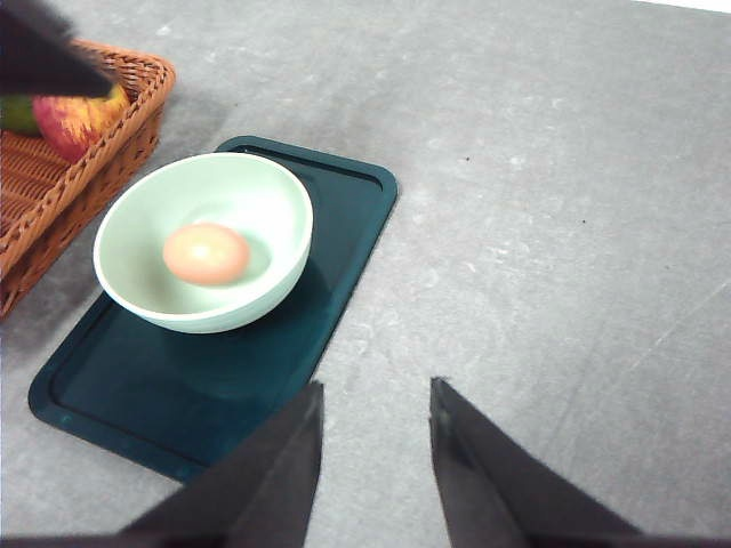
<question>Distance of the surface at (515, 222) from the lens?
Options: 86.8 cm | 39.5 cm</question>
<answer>39.5 cm</answer>
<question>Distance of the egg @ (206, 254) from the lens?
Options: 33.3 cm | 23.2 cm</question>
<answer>33.3 cm</answer>
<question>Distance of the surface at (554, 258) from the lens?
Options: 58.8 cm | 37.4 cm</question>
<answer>37.4 cm</answer>
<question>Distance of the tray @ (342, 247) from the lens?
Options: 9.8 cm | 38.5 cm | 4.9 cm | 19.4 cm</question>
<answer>38.5 cm</answer>
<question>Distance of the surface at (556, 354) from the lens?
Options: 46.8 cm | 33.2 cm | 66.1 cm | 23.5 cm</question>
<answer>33.2 cm</answer>
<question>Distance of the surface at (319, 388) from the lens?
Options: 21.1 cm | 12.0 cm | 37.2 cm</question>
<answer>12.0 cm</answer>
